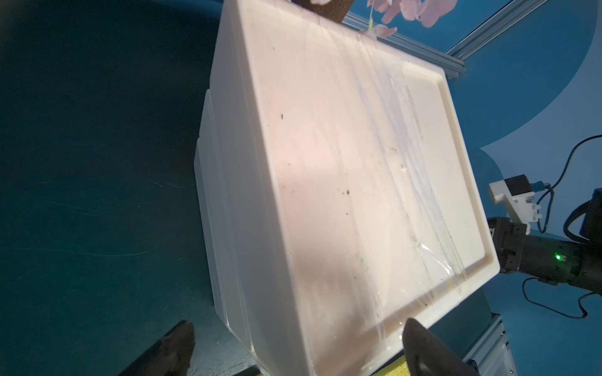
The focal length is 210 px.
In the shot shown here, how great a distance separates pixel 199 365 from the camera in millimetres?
246

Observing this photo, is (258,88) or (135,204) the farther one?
(135,204)

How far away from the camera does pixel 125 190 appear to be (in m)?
0.245

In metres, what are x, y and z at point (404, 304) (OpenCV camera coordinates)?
(0.058, 0.052, 0.113)

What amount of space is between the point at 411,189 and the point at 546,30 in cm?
66.7

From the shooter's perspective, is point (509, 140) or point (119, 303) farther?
point (509, 140)

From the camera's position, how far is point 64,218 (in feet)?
0.709

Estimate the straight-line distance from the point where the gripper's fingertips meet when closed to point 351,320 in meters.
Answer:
0.024

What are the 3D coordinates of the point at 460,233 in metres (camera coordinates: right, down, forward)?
(0.123, 0.022, 0.158)

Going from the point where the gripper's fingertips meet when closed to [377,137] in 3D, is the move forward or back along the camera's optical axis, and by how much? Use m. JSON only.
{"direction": "forward", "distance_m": 0.034}

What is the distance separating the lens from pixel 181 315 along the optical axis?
0.811 feet

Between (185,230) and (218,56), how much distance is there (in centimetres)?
20.7

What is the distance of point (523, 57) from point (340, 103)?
26.83 inches

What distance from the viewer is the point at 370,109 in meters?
0.131

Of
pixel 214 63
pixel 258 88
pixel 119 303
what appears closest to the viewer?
pixel 258 88

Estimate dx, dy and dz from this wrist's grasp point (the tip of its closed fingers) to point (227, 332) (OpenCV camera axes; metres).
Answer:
(-0.088, 0.104, 0.172)

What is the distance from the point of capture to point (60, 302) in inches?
8.00

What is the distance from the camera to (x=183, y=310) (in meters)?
0.249

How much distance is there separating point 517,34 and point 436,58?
0.165 m

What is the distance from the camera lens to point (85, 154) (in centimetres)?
23.4

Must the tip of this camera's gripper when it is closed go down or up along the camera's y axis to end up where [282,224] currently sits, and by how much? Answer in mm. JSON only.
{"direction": "up", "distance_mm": 42}

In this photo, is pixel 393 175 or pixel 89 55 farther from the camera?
pixel 89 55

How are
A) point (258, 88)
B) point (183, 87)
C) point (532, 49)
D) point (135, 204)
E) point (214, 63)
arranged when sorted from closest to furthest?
point (258, 88), point (214, 63), point (135, 204), point (183, 87), point (532, 49)

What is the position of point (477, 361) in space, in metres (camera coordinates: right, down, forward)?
(0.437, 0.361, 0.507)

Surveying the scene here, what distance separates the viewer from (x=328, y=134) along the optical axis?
0.359 ft

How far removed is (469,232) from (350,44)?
0.517ft

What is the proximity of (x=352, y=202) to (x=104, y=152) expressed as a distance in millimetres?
289
